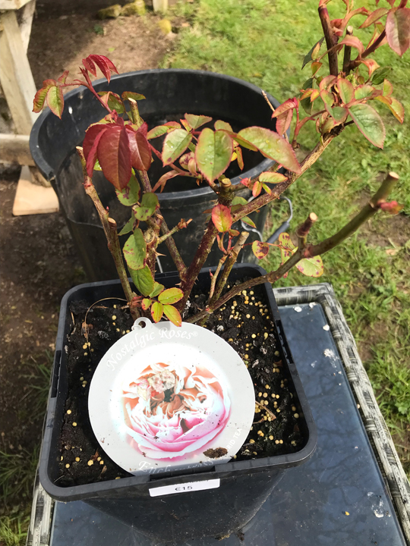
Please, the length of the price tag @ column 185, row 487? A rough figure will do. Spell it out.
Forty-seven millimetres
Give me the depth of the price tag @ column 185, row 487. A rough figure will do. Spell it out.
Three hundred sixty-five millimetres
